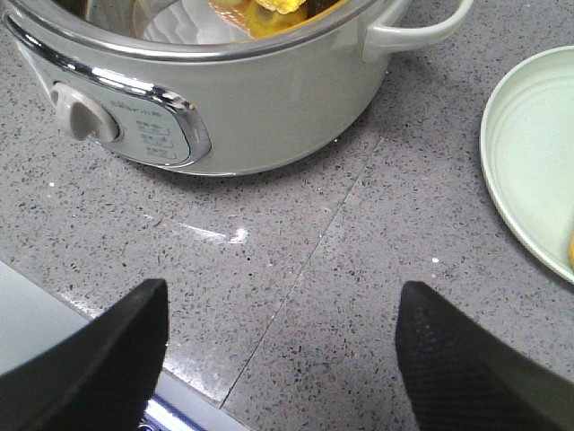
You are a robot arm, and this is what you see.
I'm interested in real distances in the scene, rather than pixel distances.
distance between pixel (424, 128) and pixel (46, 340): 30.2 centimetres
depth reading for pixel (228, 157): 26.6 centimetres
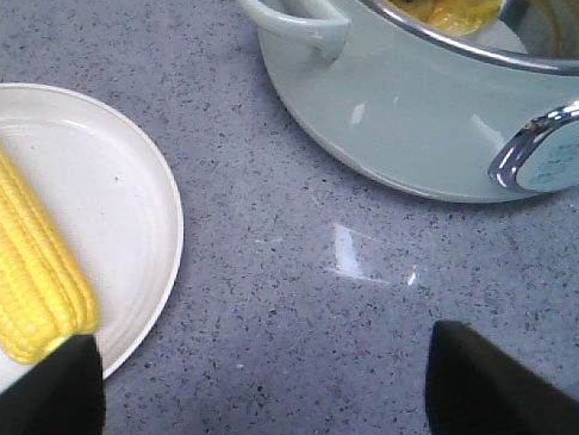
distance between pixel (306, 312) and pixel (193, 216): 8.9 centimetres
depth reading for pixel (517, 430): 8.6 centimetres
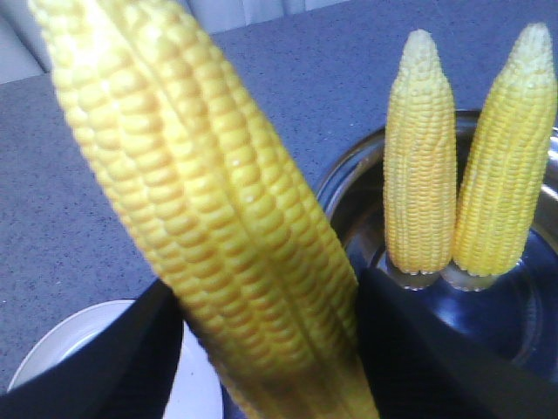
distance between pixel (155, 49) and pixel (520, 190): 29.3 centimetres
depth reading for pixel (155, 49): 8.1 centimetres
